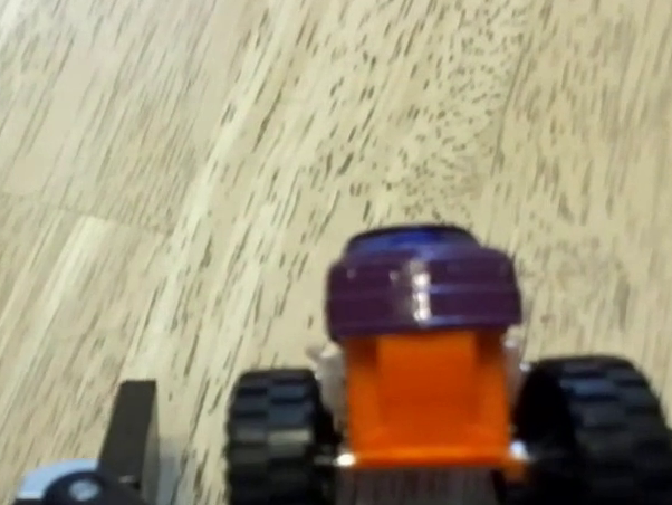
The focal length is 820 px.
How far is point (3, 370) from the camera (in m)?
0.18
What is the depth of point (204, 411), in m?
0.17
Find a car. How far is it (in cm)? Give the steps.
Location: (411, 402)
Opposite edges: (229, 398), (655, 393)
Apparent span = sqrt((655 - 229)^2 + (398 - 393)^2) = 426 px
Physical span: about 5.7 cm
Distance from the camera = focal length * physical span / apparent span = 820 * 5.7 / 426 = 11.0 cm
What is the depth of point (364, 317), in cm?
10.2
